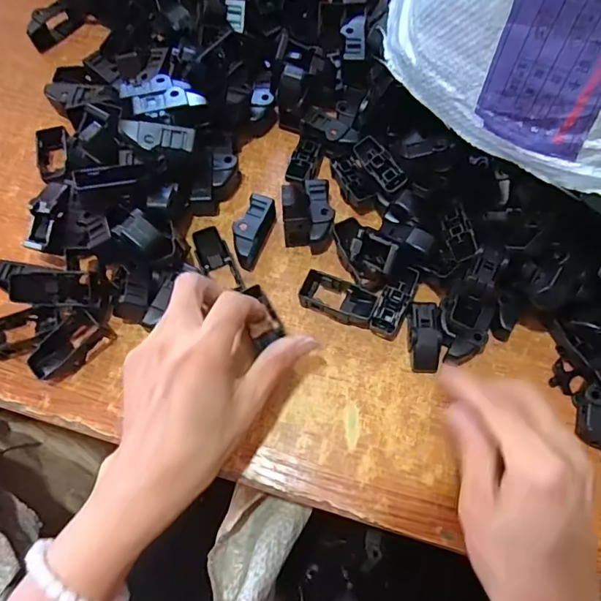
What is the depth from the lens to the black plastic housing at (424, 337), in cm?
32.6
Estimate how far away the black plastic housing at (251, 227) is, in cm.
35.5
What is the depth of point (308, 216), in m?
0.34
